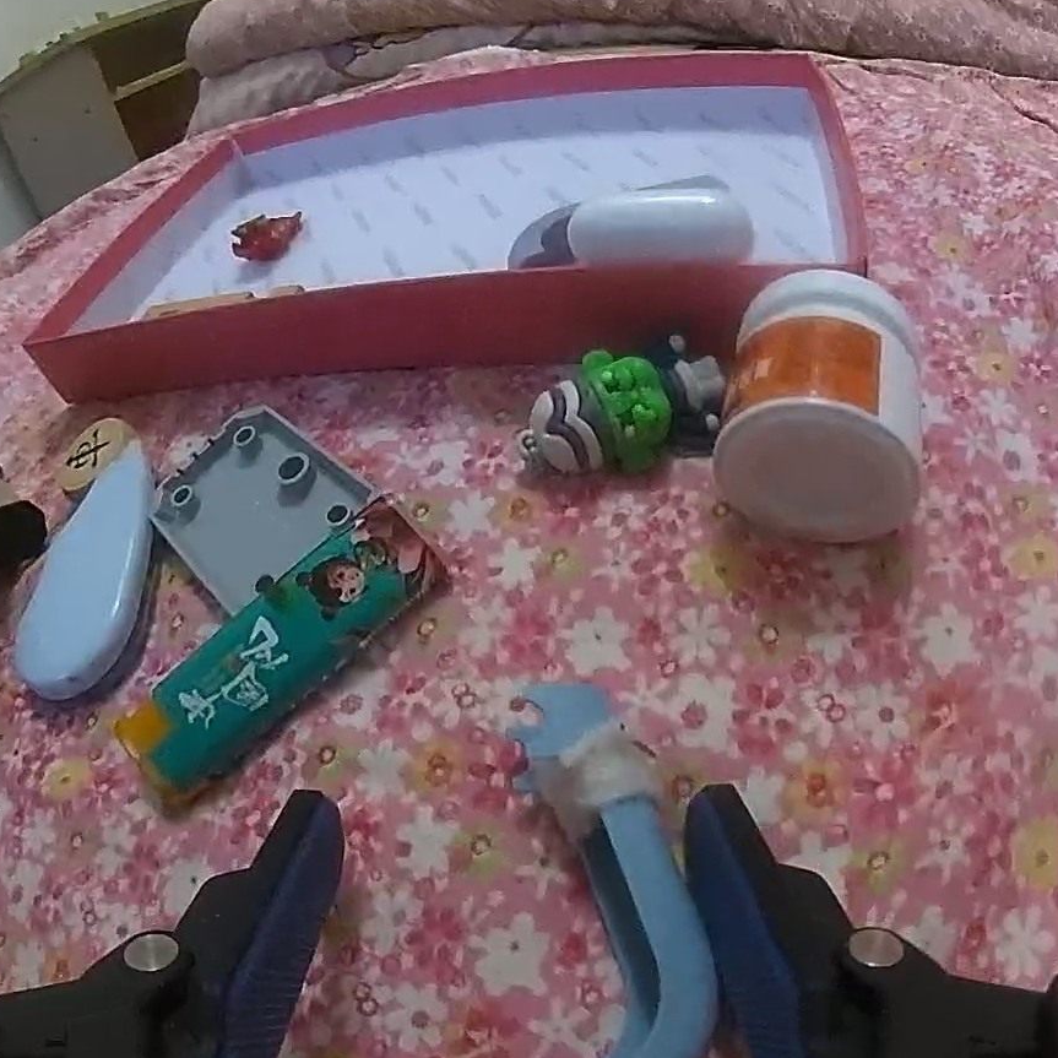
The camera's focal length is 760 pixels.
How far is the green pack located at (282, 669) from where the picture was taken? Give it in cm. 14.9 cm
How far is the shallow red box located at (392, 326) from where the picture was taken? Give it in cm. 18.9 cm
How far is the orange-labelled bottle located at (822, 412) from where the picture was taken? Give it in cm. 11.8 cm
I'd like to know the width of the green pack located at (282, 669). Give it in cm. 2.4 cm
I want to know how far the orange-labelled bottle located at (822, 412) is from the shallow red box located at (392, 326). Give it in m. 0.118 m
